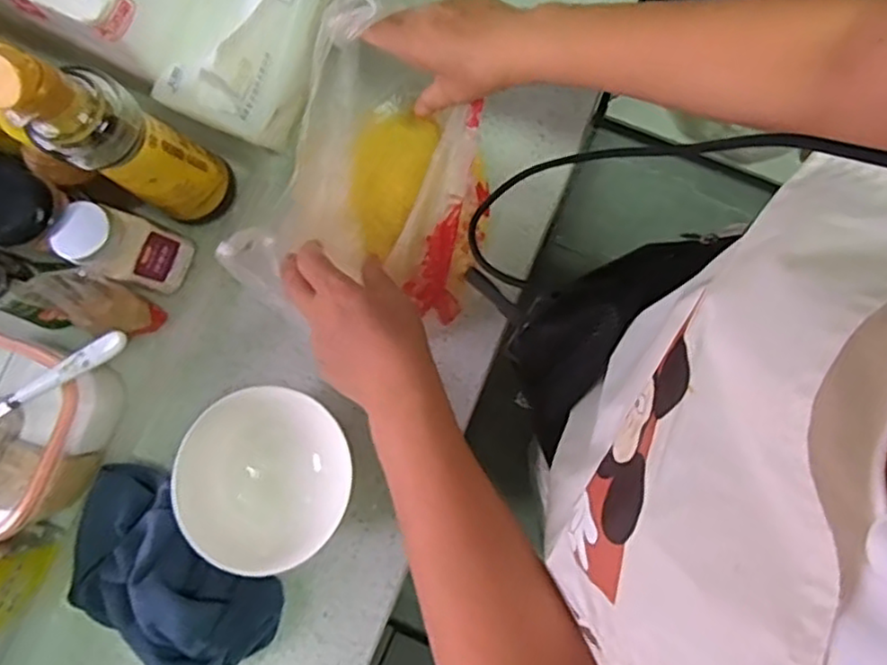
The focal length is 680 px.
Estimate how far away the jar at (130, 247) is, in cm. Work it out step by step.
Edge pixels: (51, 228), (189, 269)
Actual span ≈ 11.3 cm
Span in pixels = √((189 − 51)² + (269 − 228)²) = 144 px
Depth = focal length × actual span / span in pixels = 680 × 11.3 / 144 = 53.4 cm
